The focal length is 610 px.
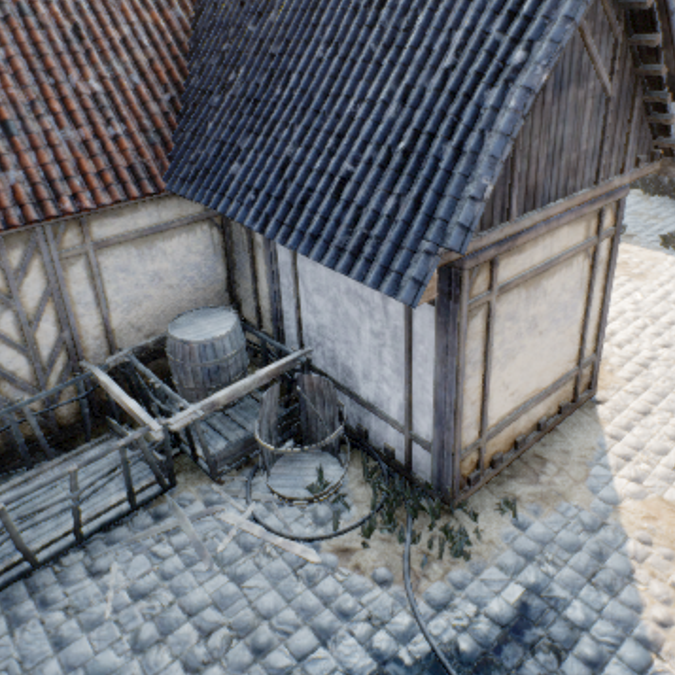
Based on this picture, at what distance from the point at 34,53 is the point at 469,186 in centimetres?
606

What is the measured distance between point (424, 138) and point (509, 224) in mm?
1228

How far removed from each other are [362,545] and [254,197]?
3736 mm

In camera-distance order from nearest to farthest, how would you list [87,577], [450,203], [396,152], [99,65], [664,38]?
[450,203] → [396,152] → [664,38] → [87,577] → [99,65]

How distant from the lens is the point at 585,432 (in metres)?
7.73

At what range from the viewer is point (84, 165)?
708 cm

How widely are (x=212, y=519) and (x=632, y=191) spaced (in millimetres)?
13919

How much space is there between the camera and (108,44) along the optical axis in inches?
310

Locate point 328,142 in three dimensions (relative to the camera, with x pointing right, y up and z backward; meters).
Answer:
(-0.09, 1.95, -5.80)

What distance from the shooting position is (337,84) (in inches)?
232

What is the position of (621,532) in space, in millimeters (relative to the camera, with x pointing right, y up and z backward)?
(2949, -1971, -6423)

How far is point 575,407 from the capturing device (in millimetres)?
8049

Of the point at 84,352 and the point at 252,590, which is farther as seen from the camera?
the point at 84,352

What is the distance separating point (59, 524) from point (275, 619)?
2614 millimetres

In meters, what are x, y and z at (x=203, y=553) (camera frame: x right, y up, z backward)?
(-1.33, -2.12, -6.48)

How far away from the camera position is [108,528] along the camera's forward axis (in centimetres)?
690

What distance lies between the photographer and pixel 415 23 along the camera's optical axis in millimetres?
5452

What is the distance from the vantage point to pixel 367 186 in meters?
5.20

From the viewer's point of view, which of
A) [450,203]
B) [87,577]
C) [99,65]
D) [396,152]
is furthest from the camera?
[99,65]

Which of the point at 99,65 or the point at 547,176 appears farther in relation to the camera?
the point at 99,65

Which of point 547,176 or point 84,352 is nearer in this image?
point 547,176

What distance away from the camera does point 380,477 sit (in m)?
7.09

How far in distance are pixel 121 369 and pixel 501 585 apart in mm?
5174
